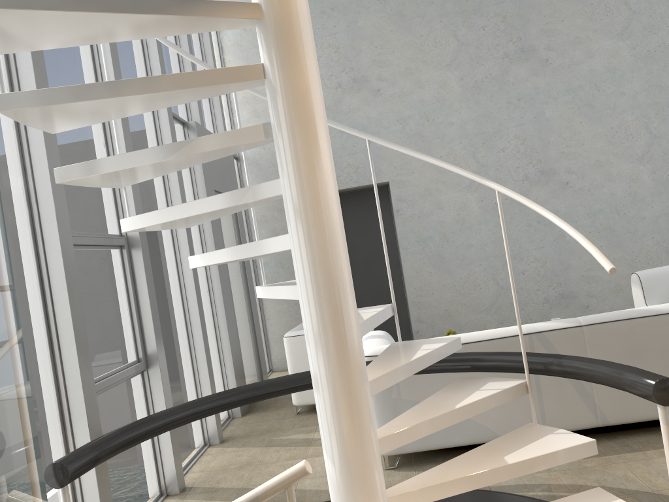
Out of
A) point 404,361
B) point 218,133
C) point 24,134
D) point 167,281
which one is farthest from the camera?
point 167,281

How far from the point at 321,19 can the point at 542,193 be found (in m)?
3.44

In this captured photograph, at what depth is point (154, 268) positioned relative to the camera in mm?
4031

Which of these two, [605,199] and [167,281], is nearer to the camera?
[167,281]

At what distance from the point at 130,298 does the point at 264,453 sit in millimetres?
1462

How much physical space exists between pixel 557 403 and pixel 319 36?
5.41 meters

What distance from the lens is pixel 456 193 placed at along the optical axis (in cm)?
704

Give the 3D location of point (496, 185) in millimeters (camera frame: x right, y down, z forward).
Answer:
(727, -295, 2605)

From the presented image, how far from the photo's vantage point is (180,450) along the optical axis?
3.98 m

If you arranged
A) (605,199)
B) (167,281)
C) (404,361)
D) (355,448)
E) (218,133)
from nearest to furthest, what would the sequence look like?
(355,448)
(218,133)
(404,361)
(167,281)
(605,199)

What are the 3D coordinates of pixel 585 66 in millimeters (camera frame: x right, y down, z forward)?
(3006, -2201, 6933)

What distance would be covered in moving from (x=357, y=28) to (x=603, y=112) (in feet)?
10.3

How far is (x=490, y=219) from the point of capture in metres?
7.01

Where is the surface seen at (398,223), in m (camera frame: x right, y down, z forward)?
(0.78, -0.34, 7.09)

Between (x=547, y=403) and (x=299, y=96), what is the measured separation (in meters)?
2.36

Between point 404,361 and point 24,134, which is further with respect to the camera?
point 24,134

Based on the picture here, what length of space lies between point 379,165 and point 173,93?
17.1ft

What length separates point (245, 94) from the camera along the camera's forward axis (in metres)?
7.23

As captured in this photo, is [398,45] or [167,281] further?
[398,45]

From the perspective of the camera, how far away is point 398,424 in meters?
2.27

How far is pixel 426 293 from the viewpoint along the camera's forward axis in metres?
7.07

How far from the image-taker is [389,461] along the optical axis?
3.54m

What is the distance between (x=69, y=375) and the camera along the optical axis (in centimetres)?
266
